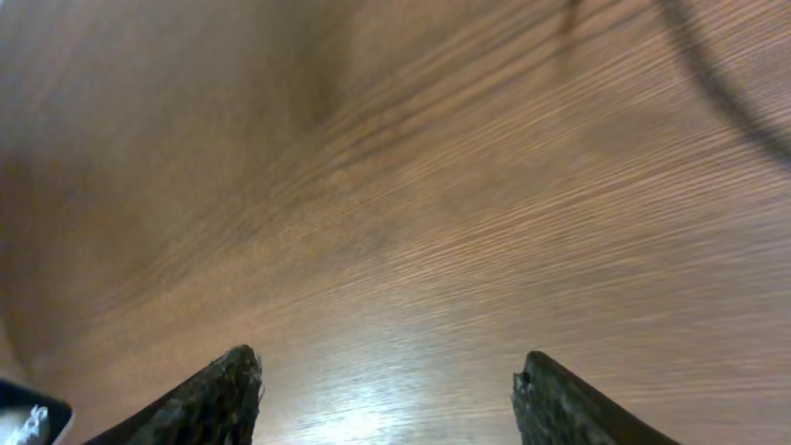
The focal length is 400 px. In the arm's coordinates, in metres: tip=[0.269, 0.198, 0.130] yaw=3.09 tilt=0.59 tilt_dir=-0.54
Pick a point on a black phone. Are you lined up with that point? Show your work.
Black phone: at (37, 415)
Going straight down, the gripper lands at: (529, 250)
Gap right in the image: about -0.203 m
Gap up in the image: about -0.082 m
Image right, in the arm's axes = (cos(yaw), sin(yaw)) = (cos(3.09), sin(3.09)) = (-0.999, 0.052)
Image up, in the arm's axes = (-sin(yaw), cos(yaw)) = (-0.052, -0.999)
Move = gap right * image right + gap up * image up = -0.203 * (-0.999, 0.052) + (-0.082) * (-0.052, -0.999) = (0.207, 0.071) m
Target = tip + move = (0.269, 0.198) + (0.207, 0.071) = (0.476, 0.269) m
Length of the move = sqrt(0.207^2 + 0.071^2) = 0.219 m
Lined up (within 0.02 m)? 0.219 >= 0.02, so no
